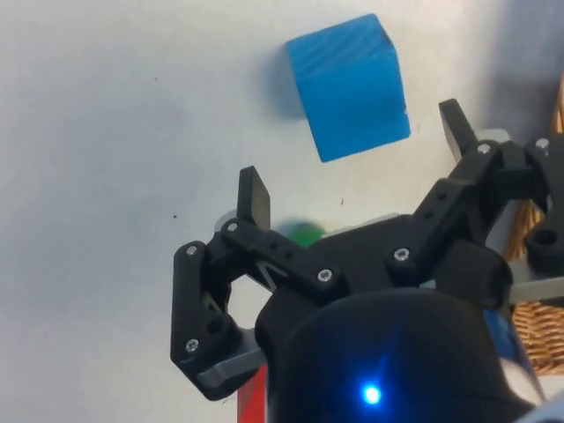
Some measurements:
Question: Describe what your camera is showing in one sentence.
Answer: A black robot gripper with its fingers apart is over a pale surface near a blue wooden cube, with part of something woven at the right edge and bits of green and red objects partly hidden by the gripper.

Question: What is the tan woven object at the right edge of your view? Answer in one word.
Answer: Basket

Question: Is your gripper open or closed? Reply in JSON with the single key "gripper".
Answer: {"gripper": "open"}

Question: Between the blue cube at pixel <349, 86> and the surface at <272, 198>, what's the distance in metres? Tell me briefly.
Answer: About 0.119 m apart.

